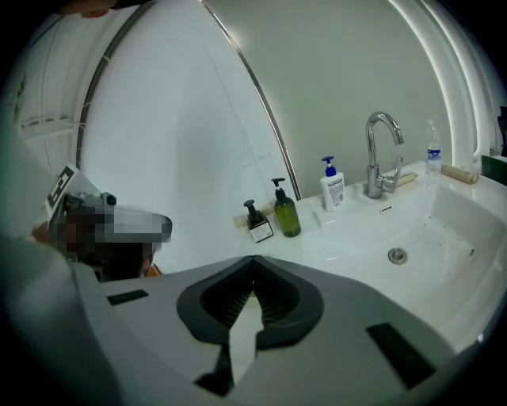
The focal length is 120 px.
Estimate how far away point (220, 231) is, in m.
0.544
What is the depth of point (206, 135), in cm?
40.1
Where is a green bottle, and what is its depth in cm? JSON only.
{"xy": [286, 210], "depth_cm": 31.9}
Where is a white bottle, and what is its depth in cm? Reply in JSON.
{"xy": [332, 186], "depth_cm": 31.0}
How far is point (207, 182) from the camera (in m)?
0.466
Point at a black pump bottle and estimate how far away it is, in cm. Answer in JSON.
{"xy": [257, 222], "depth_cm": 37.1}
